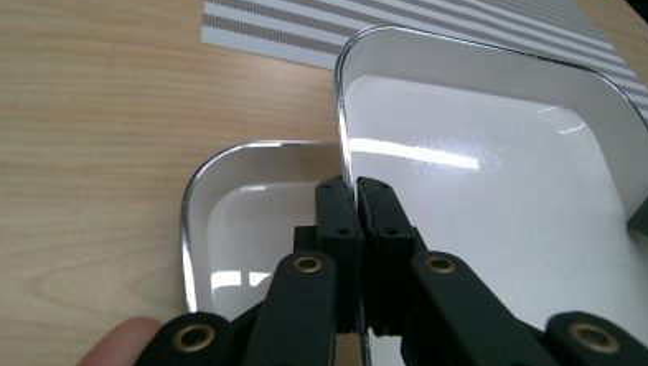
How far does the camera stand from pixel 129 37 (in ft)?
0.57

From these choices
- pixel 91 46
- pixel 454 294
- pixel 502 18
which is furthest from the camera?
pixel 502 18

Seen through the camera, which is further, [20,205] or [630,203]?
[630,203]

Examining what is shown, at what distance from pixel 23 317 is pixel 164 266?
0.04m

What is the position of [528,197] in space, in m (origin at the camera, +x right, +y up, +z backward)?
(0.098, -0.007, -0.173)

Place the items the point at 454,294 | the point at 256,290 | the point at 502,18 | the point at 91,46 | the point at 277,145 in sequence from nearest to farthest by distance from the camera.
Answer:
the point at 454,294, the point at 256,290, the point at 277,145, the point at 91,46, the point at 502,18

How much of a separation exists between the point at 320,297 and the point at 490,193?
0.13 metres

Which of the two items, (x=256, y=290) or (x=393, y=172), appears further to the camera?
(x=393, y=172)

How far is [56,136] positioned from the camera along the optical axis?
13.5 centimetres

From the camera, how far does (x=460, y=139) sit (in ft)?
0.58

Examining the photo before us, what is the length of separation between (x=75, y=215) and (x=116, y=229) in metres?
0.01

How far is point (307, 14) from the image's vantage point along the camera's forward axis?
0.24 metres

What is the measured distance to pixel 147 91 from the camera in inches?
6.32

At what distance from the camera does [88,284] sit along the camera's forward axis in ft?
0.37

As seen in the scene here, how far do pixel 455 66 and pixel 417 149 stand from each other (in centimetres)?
4.9

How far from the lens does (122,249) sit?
12.2 centimetres

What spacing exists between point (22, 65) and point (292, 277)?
158 millimetres

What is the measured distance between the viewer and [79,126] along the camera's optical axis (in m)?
0.14

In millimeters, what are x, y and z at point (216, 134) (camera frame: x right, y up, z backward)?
(-48, 22, -161)

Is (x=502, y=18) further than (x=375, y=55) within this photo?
Yes

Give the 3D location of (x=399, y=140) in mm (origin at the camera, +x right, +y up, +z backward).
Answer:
(35, 19, -166)

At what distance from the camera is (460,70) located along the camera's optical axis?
0.18 meters

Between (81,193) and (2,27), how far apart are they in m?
0.09
